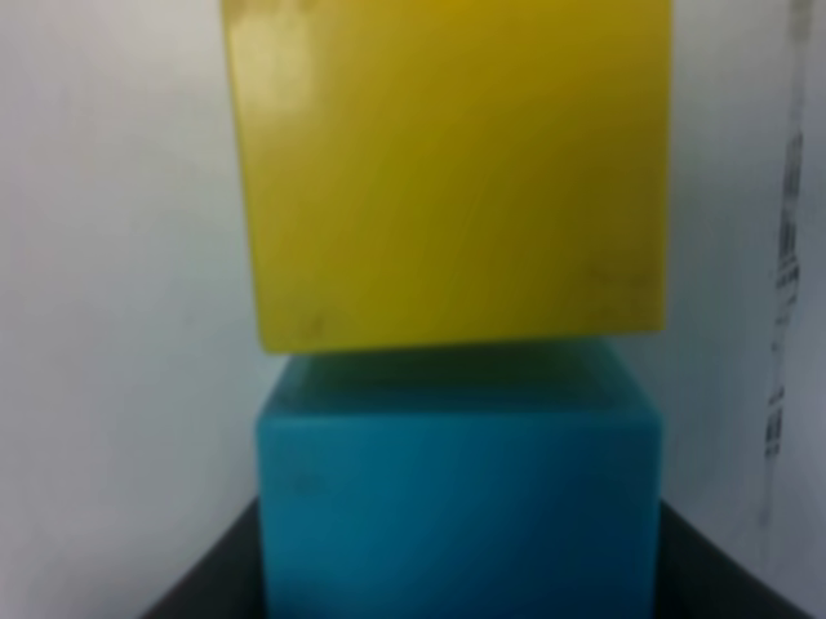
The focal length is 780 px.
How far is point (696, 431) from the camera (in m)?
0.118
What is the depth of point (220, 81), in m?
0.105
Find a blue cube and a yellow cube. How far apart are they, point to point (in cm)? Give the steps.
Blue cube: at (458, 504), depth: about 8.4 cm
Yellow cube: at (452, 169), depth: about 7.3 cm
Offset in the image plane: about 3.4 cm
Depth offset = 8.4 - 7.3 = 1.1 cm
Distance = sqrt(offset in the image plane^2 + depth offset^2) = sqrt(3.4^2 + 1.1^2) = 3.6 cm
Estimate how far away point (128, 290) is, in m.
0.111
